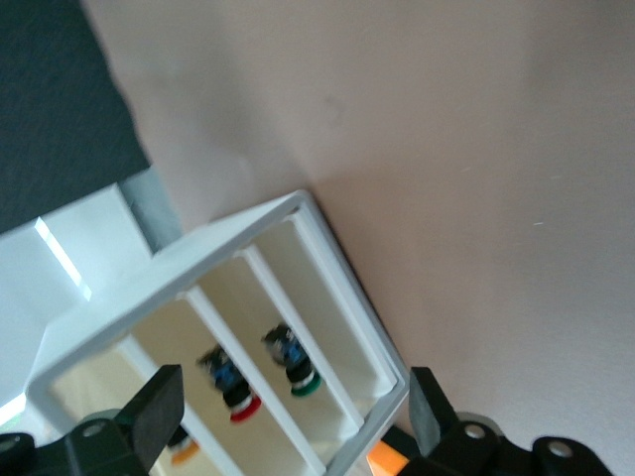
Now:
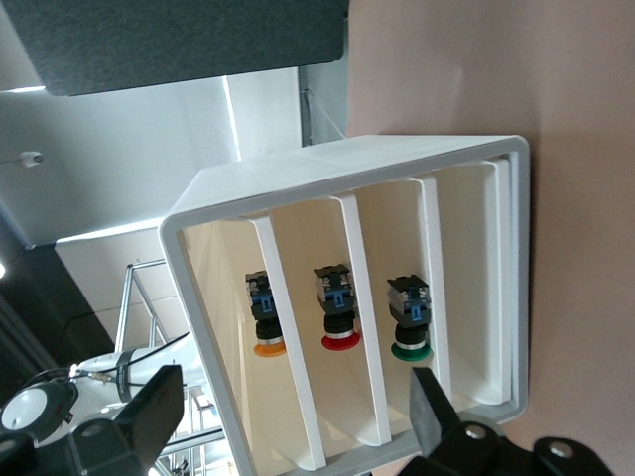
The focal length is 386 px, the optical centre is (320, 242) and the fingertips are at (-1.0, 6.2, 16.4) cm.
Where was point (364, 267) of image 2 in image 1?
[234, 338]
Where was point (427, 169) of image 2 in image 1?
[244, 241]
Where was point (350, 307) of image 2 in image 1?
[240, 377]
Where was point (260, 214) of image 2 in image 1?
[122, 337]
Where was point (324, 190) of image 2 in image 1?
[171, 292]
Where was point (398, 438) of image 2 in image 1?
[331, 465]
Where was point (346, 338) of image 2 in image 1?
[249, 406]
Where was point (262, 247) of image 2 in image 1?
[138, 364]
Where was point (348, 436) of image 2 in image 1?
out of view
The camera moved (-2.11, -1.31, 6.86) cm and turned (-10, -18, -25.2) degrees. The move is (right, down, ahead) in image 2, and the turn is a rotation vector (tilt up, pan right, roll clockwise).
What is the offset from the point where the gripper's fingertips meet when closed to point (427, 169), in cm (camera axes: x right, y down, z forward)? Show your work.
Match in image 1: (244, 241)
Lens distortion: small
Corrected for the turn = (244, 241) rotated by (10, 18, 25.2) degrees = (385, 169)
Shift in x = 385 − 427 = -42 px
Pixels from centre = 385 − 320 = 65 px
Depth = (focal length × move right − pixels from centre × move ahead) ÷ shift = (386 × (-2.11) − 65 × 6.86) ÷ (-42) = (-814.46 − 445.9) ÷ (-42) = -1260.36 ÷ (-42) = 30.0 cm
Right of the camera = (x − centre x) × depth ÷ focal length = (427 − 320) × 30.0 ÷ 386 = 8.3 cm
Down from the camera = (y − centre y) × depth ÷ focal length = (169 − 242) × 30.0 ÷ 386 = -5.7 cm
From the fingertips = (right, down, depth) − fingertips = (8.3, -5.7, 30.0) − (-1.0, 6.2, 16.4) = (9.3, -11.9, 13.6) cm
Would closing now pinch that exact spot? no
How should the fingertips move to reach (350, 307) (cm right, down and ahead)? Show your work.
Match in image 1: (240, 377)
Lens distortion: small, but the parallax is too slight for a reliable depth
Estimated depth ≈ 36.1 cm
Right of the camera = (x − centre x) × depth ÷ focal length = (350 − 320) × 36.1 ÷ 386 = 2.8 cm
Down from the camera = (y − centre y) × depth ÷ focal length = (307 − 242) × 36.1 ÷ 386 = 6.1 cm
From the fingertips = (right, down, depth) − fingertips = (2.8, 6.1, 36.1) − (-1.0, 6.2, 16.4) = (3.8, -0.1, 19.7) cm
Would closing now pinch that exact spot? no
